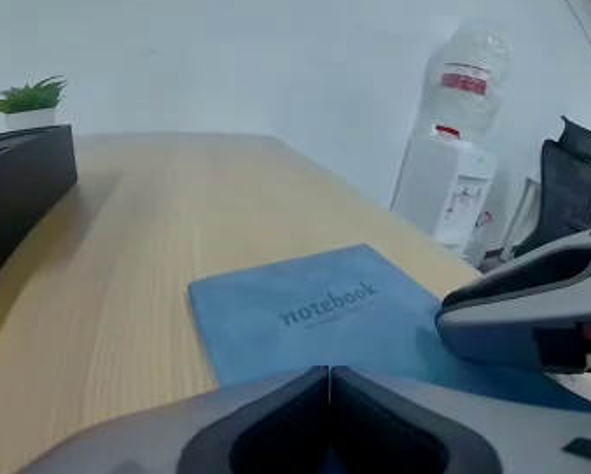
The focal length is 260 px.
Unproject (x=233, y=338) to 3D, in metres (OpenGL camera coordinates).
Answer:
(-0.034, -0.054, -0.137)

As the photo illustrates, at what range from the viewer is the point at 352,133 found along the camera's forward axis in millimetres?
944

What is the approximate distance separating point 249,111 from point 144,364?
0.818 meters

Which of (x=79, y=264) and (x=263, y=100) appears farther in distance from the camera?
(x=263, y=100)

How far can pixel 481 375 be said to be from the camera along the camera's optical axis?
12.1 cm

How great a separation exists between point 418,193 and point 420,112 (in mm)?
350

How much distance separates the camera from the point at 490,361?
4.12 inches

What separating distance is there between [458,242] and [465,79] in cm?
68.3

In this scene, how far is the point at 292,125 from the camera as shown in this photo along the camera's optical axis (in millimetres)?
857

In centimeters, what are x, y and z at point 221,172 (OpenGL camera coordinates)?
(-11.8, 10.2, -41.0)

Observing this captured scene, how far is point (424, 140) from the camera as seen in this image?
0.965 metres

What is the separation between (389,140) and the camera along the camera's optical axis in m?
1.013

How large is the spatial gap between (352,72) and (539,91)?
1.474m

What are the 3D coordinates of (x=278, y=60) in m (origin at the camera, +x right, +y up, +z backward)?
(-0.061, 0.547, -0.736)

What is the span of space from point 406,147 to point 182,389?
1180mm

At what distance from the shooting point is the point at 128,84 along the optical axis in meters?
0.632

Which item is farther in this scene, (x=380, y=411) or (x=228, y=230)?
(x=228, y=230)

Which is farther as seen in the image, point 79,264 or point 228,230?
point 228,230

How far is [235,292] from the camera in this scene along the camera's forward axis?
15.6cm

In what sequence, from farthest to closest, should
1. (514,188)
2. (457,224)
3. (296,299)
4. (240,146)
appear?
1. (514,188)
2. (457,224)
3. (240,146)
4. (296,299)

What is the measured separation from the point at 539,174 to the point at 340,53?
1.953 metres

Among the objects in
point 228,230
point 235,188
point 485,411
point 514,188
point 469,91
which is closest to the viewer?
point 485,411

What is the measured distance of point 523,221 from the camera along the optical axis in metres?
1.733
